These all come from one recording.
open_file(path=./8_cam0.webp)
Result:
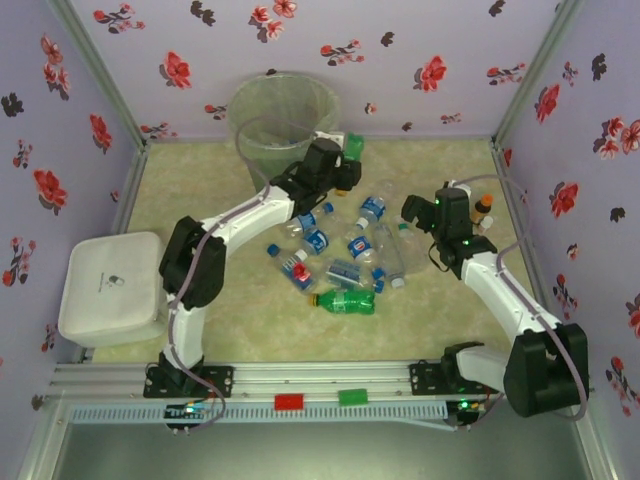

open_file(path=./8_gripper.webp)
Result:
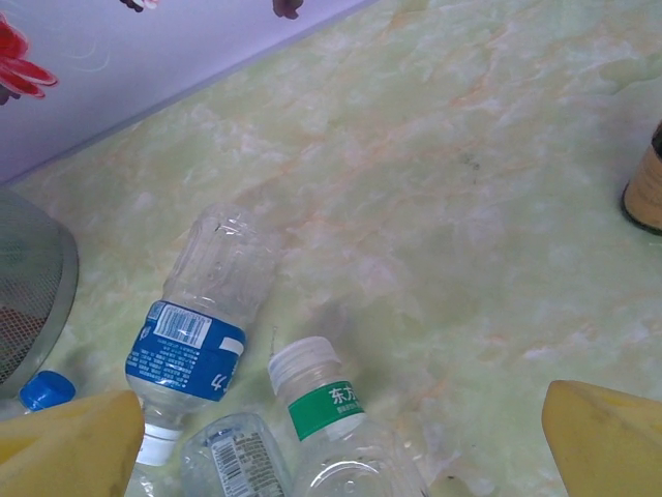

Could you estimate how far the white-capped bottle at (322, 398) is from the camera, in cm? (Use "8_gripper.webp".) 20.6 centimetres
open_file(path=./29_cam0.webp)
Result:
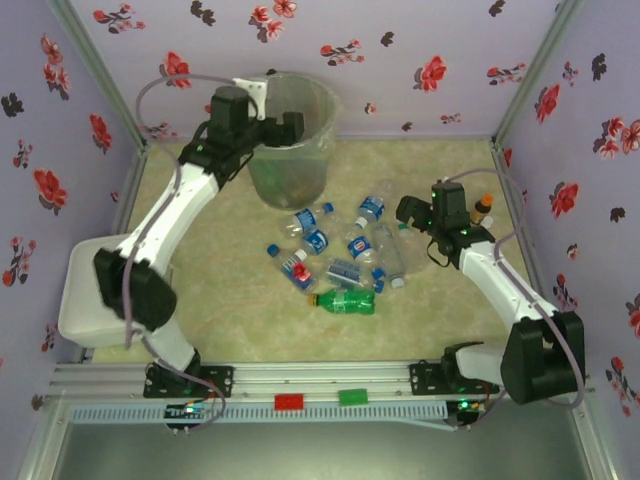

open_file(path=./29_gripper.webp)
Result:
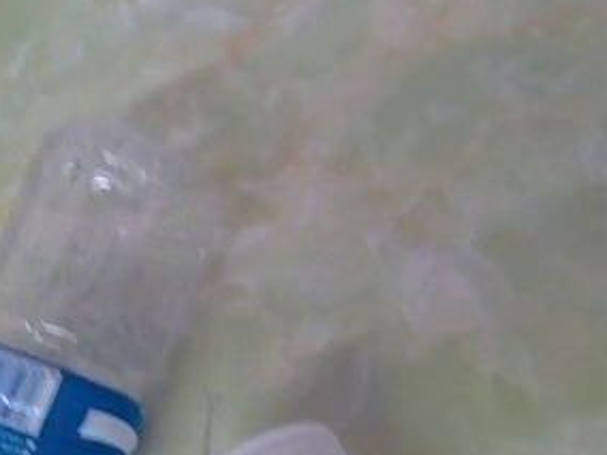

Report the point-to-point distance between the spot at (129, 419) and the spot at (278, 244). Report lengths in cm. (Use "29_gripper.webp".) 8.0 centimetres
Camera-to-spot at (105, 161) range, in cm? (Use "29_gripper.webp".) 24.4 centimetres
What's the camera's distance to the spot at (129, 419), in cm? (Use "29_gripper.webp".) 23.7 centimetres
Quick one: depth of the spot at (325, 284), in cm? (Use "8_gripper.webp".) 28.6 centimetres
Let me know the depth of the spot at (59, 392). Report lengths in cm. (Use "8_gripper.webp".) 28.1 centimetres
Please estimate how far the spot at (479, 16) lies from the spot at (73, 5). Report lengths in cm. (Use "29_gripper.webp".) 17.3 centimetres
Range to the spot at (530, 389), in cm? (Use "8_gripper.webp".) 21.9 centimetres
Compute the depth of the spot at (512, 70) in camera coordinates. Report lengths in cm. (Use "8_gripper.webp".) 31.6 centimetres
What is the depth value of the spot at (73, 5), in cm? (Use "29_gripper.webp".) 36.6 centimetres
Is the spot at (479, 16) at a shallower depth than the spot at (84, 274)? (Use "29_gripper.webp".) no
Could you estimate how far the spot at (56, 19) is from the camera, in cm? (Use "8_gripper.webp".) 37.9 centimetres
